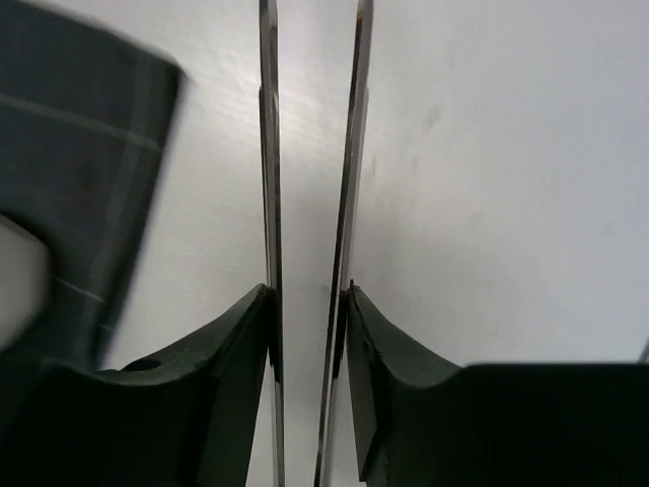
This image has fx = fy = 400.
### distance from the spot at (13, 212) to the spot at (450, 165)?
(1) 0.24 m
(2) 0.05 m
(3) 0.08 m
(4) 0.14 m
(1)

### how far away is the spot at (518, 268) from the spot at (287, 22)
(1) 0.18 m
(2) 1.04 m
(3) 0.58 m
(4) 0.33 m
(1)

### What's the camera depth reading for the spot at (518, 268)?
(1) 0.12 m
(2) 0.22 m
(2)

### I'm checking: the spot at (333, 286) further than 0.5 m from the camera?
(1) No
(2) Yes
(1)

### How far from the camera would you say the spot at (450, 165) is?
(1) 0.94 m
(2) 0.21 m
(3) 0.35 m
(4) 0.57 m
(2)

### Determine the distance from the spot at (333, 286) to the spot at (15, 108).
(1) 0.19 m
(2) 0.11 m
(1)

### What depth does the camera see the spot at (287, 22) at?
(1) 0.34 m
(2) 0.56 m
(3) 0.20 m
(3)

